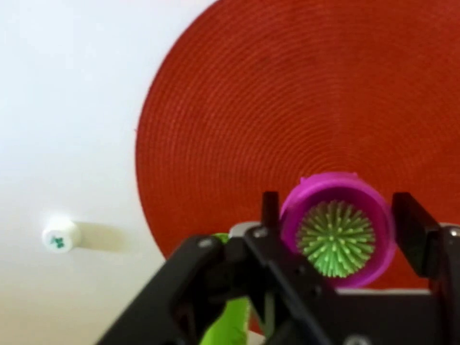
With the origin at the white cap at (60, 233) and x increasing to the right in the image, is the purple cup's x coordinate negative or positive?
A: negative
B: positive
-> B: positive
A box must be placed so both the purple cup and the white cap at (60, 233) are to its left in the image. Which one should it sit just beside, the purple cup or the white cap at (60, 233)?
A: the purple cup
B: the white cap
-> A: the purple cup
If the green spiky ball were knocked straight sideways toward the closer of the photo's left and right edges, which edge would it head for, left or right?
A: right
B: left
-> A: right
